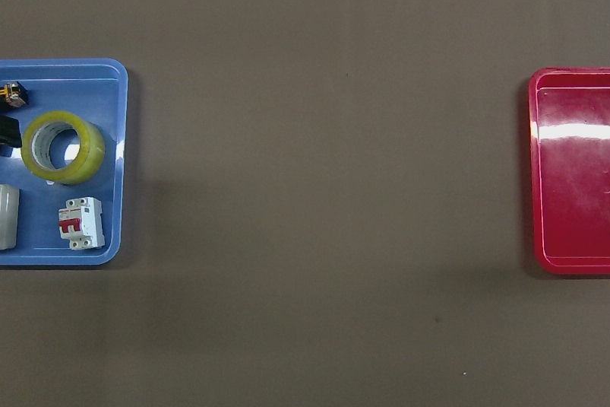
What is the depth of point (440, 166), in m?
0.860
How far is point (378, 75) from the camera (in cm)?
87.7
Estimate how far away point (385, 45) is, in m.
0.883
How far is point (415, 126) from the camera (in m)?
0.870
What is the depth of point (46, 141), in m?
0.832
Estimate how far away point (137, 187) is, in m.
0.853
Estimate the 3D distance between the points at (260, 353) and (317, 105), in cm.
41.4
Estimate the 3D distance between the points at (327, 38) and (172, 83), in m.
0.274
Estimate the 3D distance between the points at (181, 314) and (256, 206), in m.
0.211
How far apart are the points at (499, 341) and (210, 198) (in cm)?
52.2
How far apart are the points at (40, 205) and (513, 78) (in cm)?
80.9
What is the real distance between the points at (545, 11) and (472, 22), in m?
0.126
